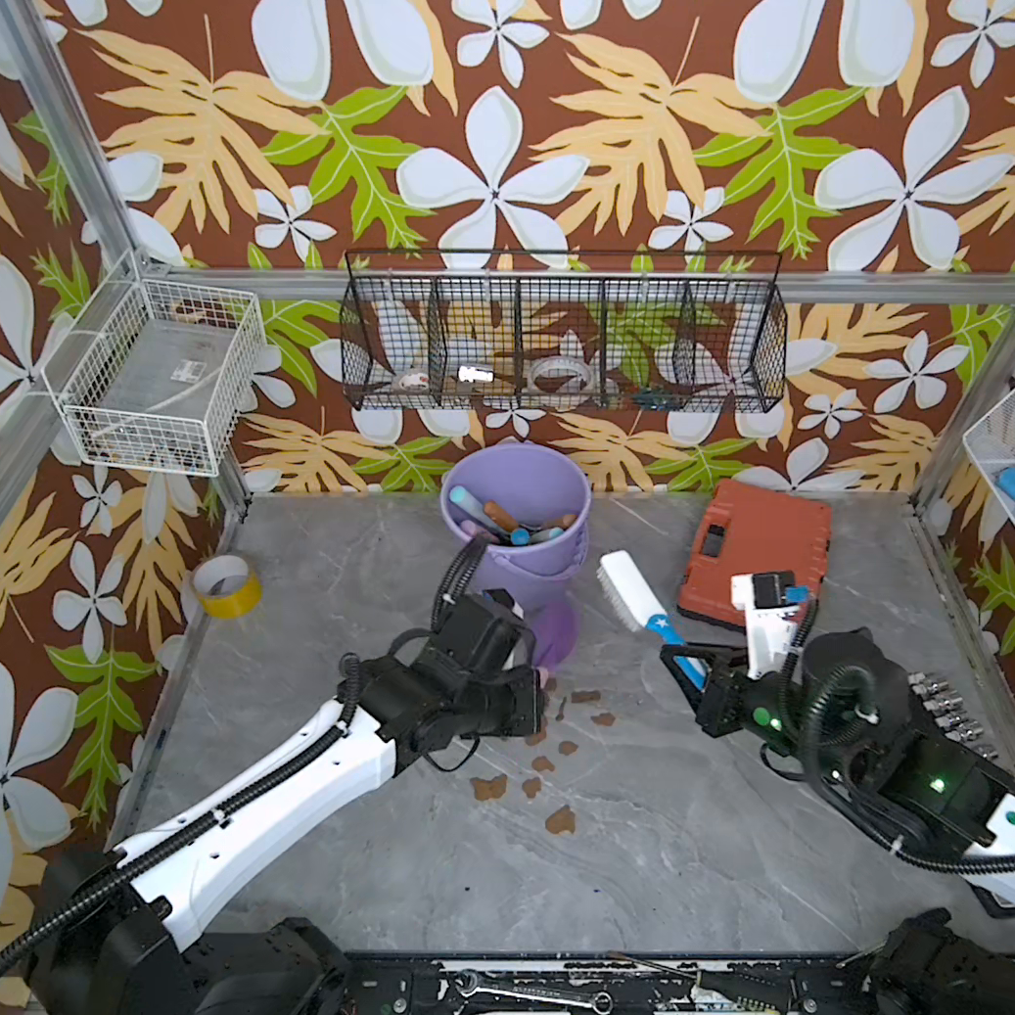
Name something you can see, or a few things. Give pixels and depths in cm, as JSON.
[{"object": "steel combination wrench", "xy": [466, 985], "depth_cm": 77.2}, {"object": "black wire basket", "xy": [463, 329], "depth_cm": 98.4}, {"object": "yellow tape roll", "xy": [225, 586], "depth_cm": 111.3}]
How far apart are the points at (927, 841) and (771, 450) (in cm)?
79.8
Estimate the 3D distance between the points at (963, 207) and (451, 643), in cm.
83.0
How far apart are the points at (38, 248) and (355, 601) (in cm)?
56.7
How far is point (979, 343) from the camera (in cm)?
102.9
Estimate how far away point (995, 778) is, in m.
0.506
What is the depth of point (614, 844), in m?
0.868
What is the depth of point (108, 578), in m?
0.909
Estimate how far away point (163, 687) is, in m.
1.055
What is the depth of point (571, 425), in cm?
114.9
